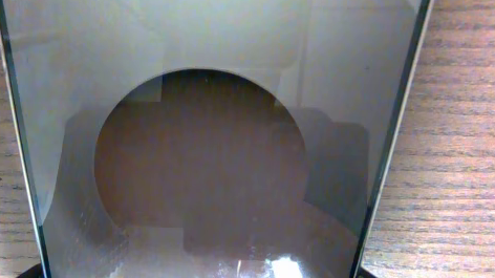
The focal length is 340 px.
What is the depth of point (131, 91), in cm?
6.5
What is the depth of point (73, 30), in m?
0.06
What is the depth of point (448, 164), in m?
0.08
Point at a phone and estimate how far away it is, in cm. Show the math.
Location: (209, 89)
Opposite edges: (22, 164), (388, 164)
Size in the image = 388 − 22 = 366 px
Real size ≈ 7.6 cm
Distance = focal length × real size / size in the image = 340 × 7.6 / 366 = 7.1 cm
